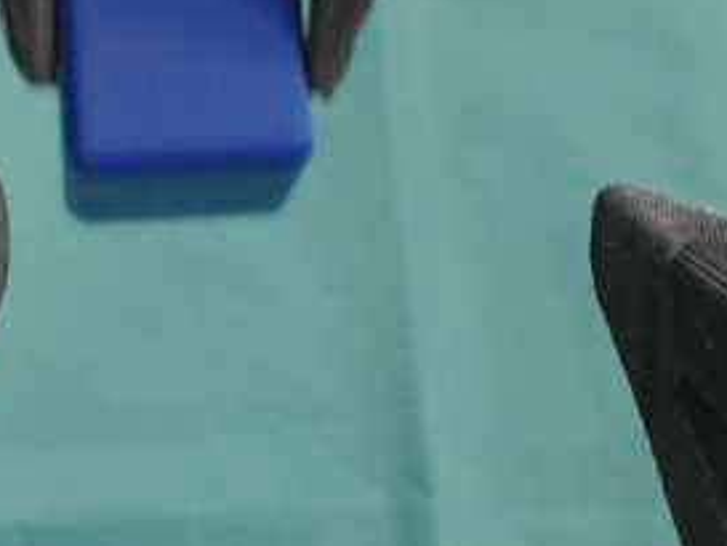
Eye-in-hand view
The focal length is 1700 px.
Looking at this photo, would you say the spot at pixel (501, 54) is nearer to the camera than the spot at pixel (507, 462)? Return a boolean.

false

I want to know how far the spot at pixel (27, 257) is from the camera.

about 50.3 cm

Which is farther from the spot the photo was taken from, the spot at pixel (501, 102) or the spot at pixel (97, 438)?

the spot at pixel (501, 102)

The spot at pixel (427, 43) is less than 26 cm from camera, true? Return a boolean.

false

